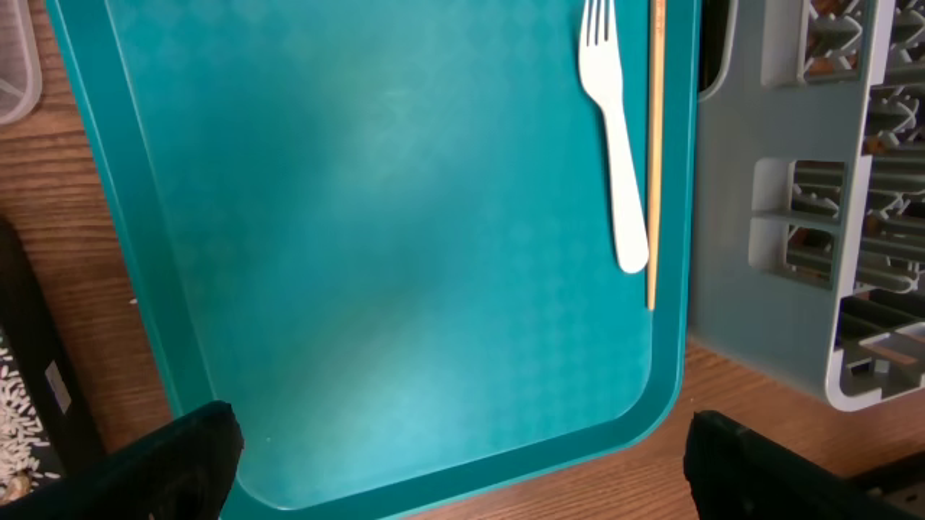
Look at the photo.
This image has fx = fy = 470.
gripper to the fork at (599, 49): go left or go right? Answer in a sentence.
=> Pretty sure it's right.
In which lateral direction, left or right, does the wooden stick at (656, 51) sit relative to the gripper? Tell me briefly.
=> Right, that's it.
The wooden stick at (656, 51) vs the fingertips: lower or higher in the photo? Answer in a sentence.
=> In the photo, the wooden stick at (656, 51) appears higher than the fingertips.
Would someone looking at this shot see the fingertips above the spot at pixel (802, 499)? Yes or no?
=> Yes.
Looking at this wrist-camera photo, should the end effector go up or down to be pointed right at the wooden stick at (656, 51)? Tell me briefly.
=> Up, in the image.
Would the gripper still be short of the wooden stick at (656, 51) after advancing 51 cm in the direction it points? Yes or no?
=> No
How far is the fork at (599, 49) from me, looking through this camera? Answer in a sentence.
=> It's roughly 25.3 cm from the lens.
